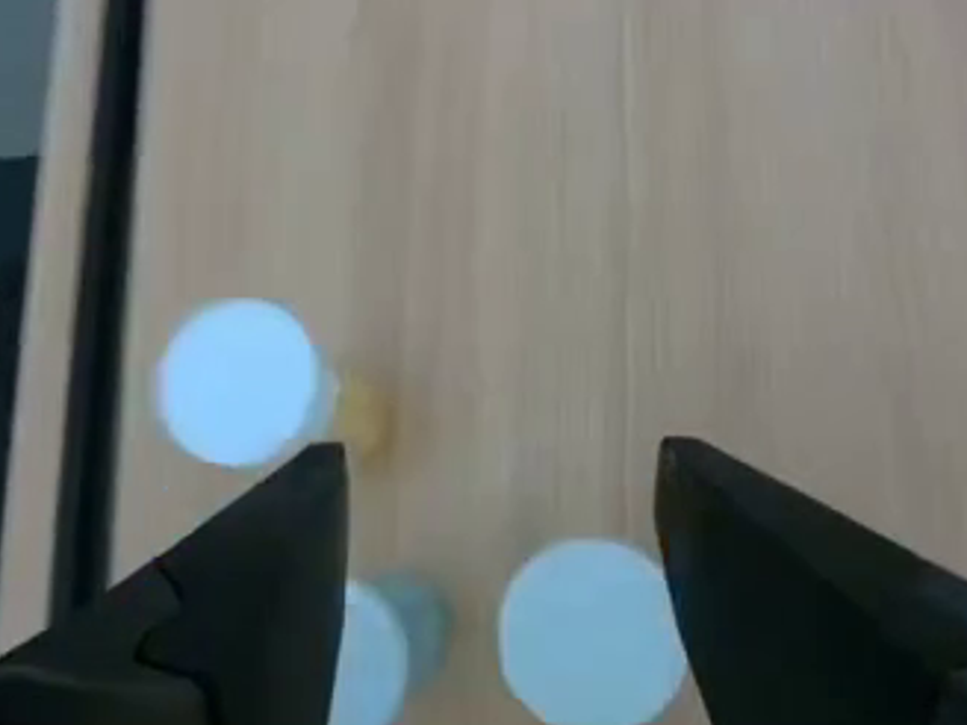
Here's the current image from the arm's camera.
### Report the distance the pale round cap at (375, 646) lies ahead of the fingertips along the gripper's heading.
about 17 mm

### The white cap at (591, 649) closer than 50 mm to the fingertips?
yes

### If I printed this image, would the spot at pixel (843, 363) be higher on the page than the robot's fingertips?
yes

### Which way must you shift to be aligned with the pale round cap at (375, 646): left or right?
left

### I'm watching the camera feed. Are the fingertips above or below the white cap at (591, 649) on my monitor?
above

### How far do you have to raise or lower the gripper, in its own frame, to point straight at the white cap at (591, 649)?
32 mm down

